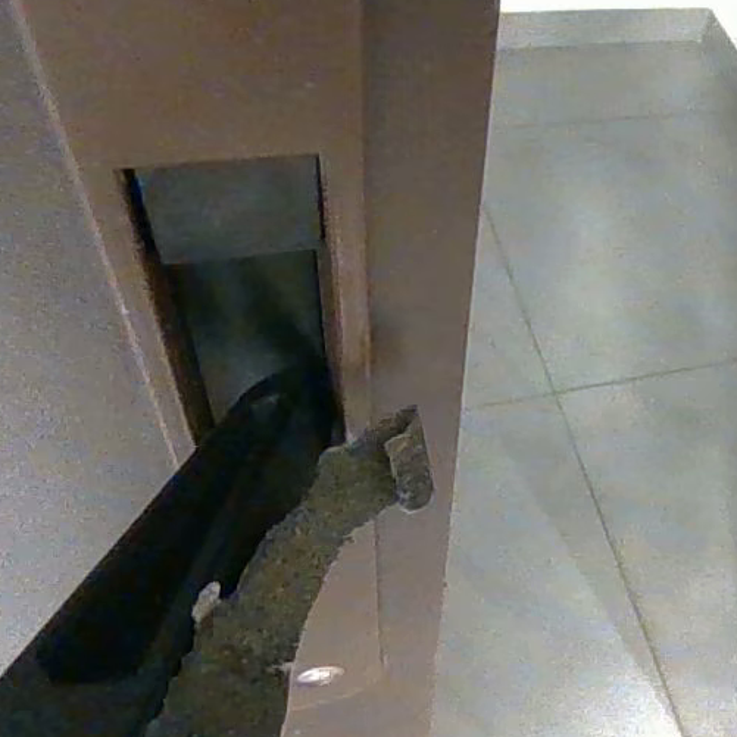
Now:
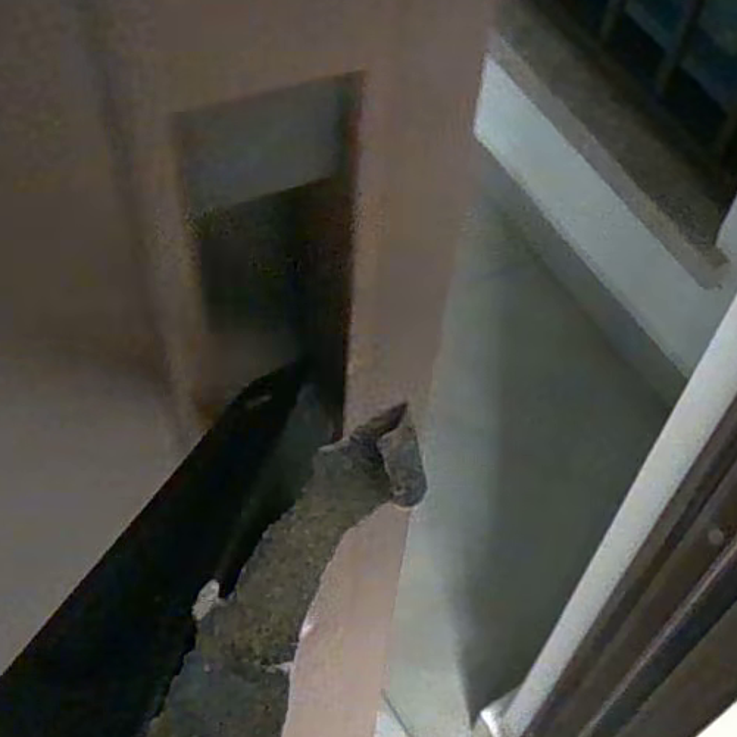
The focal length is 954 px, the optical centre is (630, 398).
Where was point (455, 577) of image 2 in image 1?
out of view
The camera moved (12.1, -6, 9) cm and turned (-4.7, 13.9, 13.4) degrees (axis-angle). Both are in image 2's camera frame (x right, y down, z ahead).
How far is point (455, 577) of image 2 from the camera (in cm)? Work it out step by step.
In image 1: out of view, so can't triangulate
Estimated depth ≈ 121.6 cm
